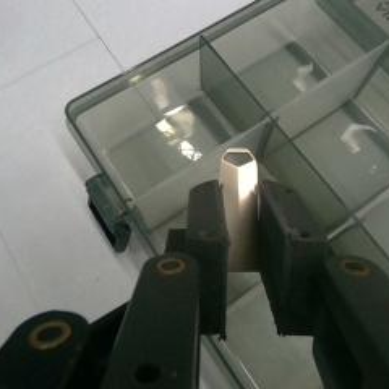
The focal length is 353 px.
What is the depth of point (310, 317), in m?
0.076
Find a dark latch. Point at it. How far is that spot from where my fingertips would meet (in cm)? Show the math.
Where the fingertips would meet: at (235, 221), depth ≈ 11.2 cm
Dark latch: at (109, 213), depth ≈ 13.4 cm
Ahead = object depth − fingertip depth = 13.4 − 11.2 = 2.2 cm
Right of the fingertips ≈ -4.6 cm
Down from the fingertips ≈ -0.1 cm
Straight-line distance = √(ahead² + right² + down²) = √(2.2² + (-4.6)² + (-0.1)²) = 5.1 cm
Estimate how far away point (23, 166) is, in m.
0.172
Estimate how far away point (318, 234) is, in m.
0.075
